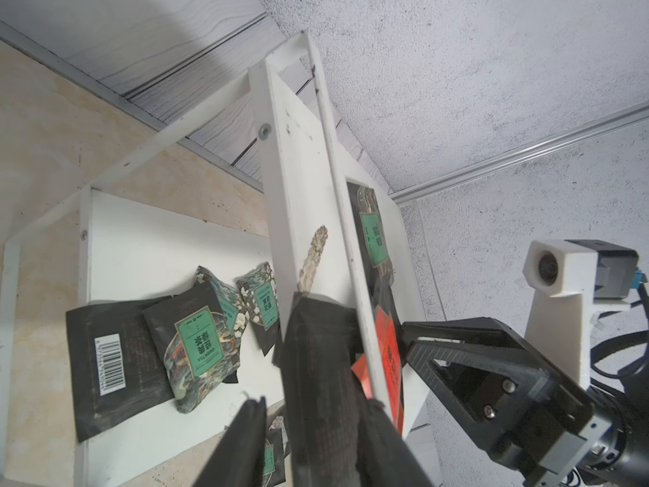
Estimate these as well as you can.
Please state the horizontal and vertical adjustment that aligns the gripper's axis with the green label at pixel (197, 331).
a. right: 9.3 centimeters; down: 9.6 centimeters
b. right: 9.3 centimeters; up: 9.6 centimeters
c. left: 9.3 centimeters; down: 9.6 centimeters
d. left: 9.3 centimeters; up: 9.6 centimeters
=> c
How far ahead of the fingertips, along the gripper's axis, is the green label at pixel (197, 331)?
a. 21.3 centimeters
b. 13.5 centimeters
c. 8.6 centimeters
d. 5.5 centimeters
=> b
